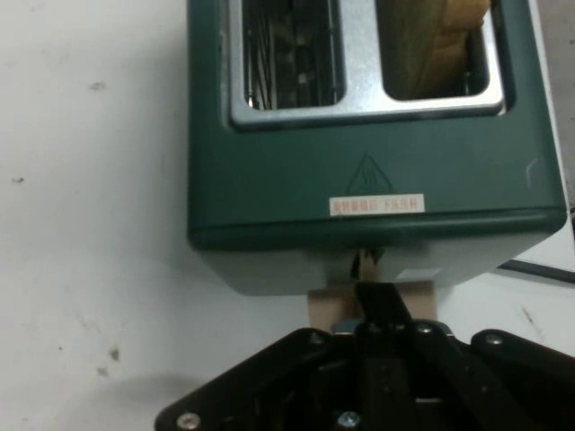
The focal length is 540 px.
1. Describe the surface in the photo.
A white surface with small dark specks and stains
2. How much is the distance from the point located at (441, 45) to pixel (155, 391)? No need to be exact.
0.24 m
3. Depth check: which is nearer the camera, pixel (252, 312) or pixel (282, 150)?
pixel (282, 150)
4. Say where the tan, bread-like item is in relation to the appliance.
In the right-hand slot of the toaster
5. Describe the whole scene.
A dark green two-slot toaster with a silver top frame sits on a marked white surface. Something tan, like bread or a block, sticks out of the right slot, while the left slot looks empty. A black gripper reaches in from the bottom edge, at the end of the toaster below a small white label with red writing.
